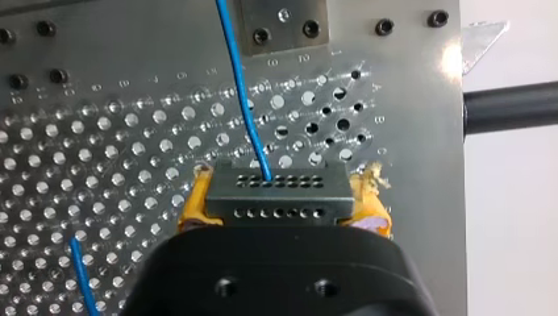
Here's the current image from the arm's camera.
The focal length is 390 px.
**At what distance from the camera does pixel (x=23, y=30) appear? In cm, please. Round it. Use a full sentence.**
The camera is separated from pixel (x=23, y=30) by 26 centimeters.

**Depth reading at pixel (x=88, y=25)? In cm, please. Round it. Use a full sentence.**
The z-distance from the camera to pixel (x=88, y=25) is 26 centimeters.

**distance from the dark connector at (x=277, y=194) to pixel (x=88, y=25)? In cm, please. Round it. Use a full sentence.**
Taking depth into account, the dark connector at (x=277, y=194) and pixel (x=88, y=25) are 21 centimeters apart.

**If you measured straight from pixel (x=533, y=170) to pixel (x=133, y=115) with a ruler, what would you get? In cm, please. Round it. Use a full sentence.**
The distance of pixel (x=533, y=170) from pixel (x=133, y=115) is about 28 centimeters.

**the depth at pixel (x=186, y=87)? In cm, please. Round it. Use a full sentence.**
In this image, the depth of pixel (x=186, y=87) is roughly 26 centimeters.

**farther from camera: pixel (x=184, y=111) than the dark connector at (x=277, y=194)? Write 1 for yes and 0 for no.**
1

